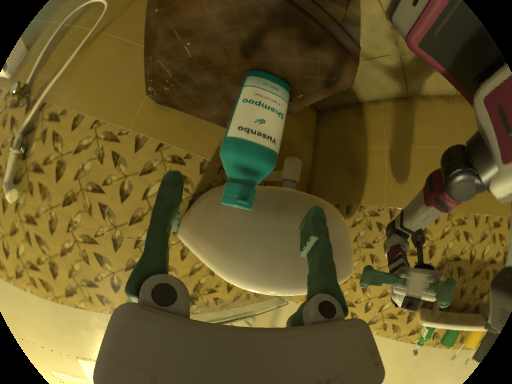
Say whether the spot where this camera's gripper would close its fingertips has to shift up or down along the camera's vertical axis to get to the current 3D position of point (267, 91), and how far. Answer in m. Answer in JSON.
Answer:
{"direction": "up", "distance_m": 0.150}

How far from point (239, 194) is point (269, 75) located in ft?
0.597

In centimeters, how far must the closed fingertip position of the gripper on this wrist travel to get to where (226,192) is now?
6.8

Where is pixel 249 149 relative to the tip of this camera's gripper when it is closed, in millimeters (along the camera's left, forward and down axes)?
(0, 61, -59)

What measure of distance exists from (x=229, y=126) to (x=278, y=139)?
0.216ft

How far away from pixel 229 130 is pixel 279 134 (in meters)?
0.067

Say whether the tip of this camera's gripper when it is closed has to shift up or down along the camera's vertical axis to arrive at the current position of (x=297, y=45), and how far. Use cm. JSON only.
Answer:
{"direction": "up", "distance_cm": 19.3}

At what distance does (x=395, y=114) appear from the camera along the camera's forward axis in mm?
572

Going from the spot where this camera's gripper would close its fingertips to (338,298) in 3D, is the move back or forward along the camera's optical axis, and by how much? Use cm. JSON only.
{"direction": "back", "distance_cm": 7.1}

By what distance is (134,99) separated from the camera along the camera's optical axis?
33.4cm

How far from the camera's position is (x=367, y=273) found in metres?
0.169

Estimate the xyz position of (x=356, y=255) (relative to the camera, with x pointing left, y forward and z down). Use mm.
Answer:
(-430, 605, 271)

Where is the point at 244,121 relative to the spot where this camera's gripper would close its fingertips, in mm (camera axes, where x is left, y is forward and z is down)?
(6, 62, -96)

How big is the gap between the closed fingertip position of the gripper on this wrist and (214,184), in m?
0.413

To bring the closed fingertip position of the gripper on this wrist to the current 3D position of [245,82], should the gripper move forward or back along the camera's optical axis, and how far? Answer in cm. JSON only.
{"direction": "forward", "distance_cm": 7.4}

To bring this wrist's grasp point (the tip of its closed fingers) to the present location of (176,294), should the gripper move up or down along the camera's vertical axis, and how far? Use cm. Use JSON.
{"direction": "down", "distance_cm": 2.5}

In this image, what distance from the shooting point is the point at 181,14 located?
0.113 metres

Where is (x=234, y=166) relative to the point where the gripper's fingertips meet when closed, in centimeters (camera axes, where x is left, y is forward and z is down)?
(1.7, 6.1, -3.9)

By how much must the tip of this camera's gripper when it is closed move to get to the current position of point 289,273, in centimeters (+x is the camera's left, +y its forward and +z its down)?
(-6.0, 10.4, 11.7)

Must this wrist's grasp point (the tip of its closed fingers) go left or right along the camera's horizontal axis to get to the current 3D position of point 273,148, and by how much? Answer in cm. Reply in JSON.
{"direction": "right", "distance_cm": 3.0}
